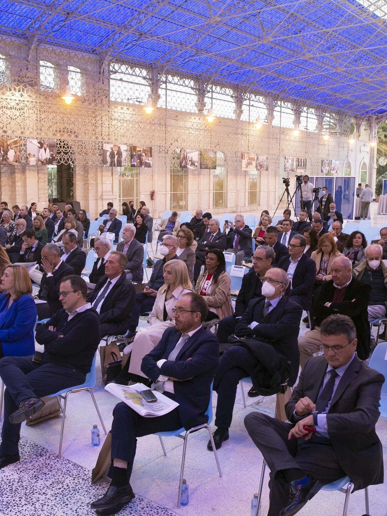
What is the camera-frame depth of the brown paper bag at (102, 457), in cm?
332.2
